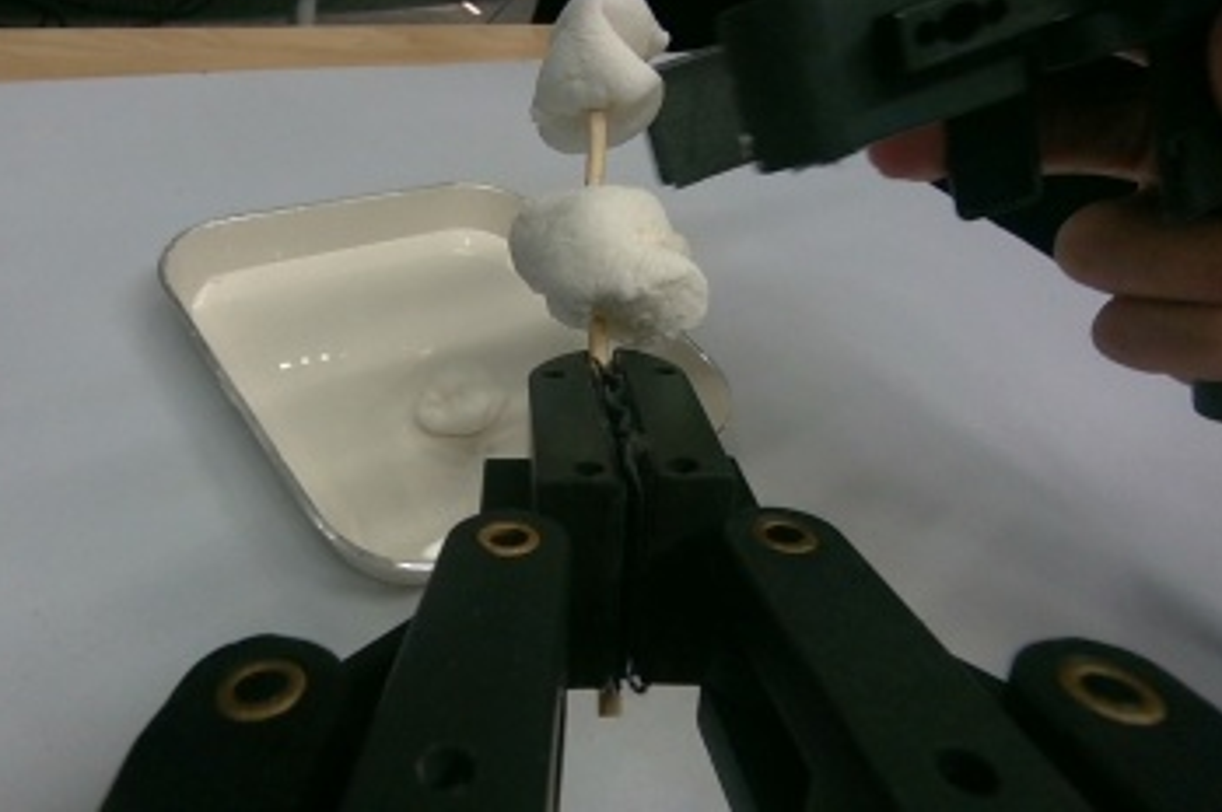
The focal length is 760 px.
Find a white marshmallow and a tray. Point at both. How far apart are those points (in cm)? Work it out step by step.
White marshmallow: pixel (596, 75), depth ~ 14.3 cm
Tray: pixel (351, 295), depth ~ 27.0 cm
Gap in the image plane ~ 8.0 cm
Depth gap = 27.0 - 14.3 = 12.7 cm
Distance = sqrt(gap in the image plane**2 + depth gap**2) = sqrt(8.0**2 + 12.7**2) = 15.0 cm
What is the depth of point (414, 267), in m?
0.29
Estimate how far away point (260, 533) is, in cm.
19.6
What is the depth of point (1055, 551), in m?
0.27
